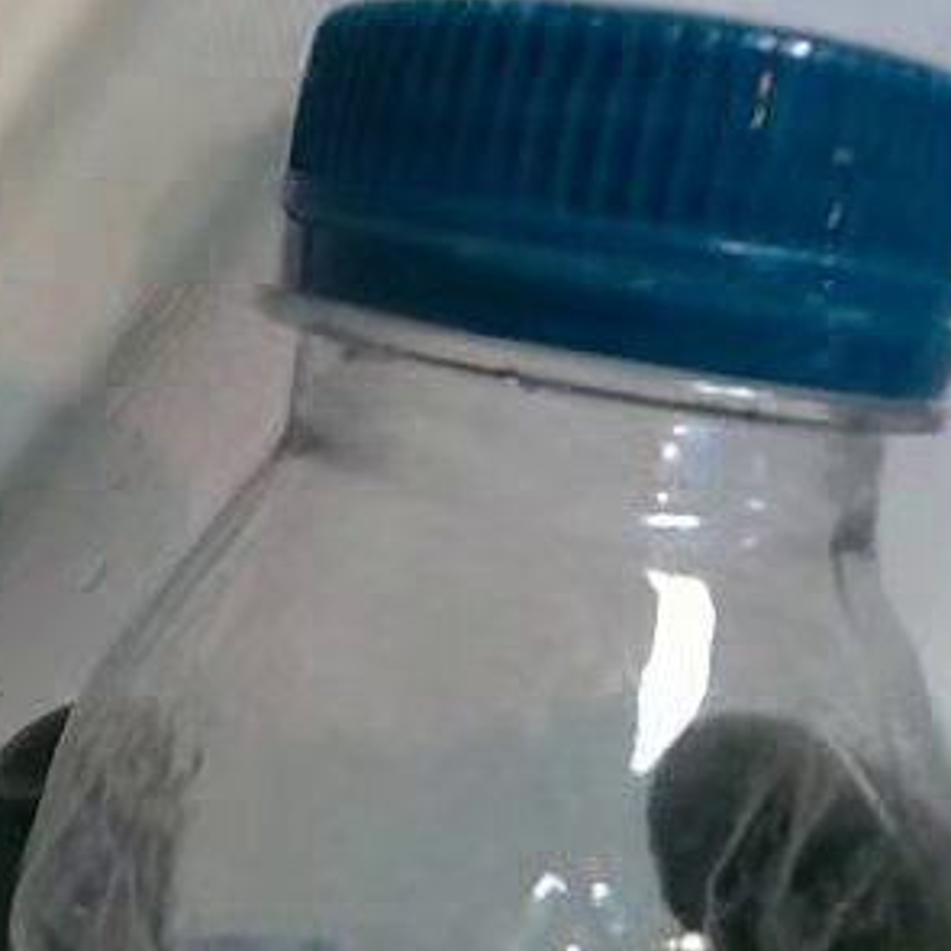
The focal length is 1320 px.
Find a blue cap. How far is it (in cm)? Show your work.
Location: (710, 195)
Endpoints: (612, 357), (672, 14)
Apparent size = sqrt((672 - 612)**2 + (357 - 14)**2) = 348 px
True size ~ 1.5 cm
Distance from the camera = focal length * true size / apparent size = 1320 * 1.5 / 348 = 5.7 cm
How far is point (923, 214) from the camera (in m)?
0.061
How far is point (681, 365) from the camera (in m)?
0.061
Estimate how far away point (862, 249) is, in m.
0.060
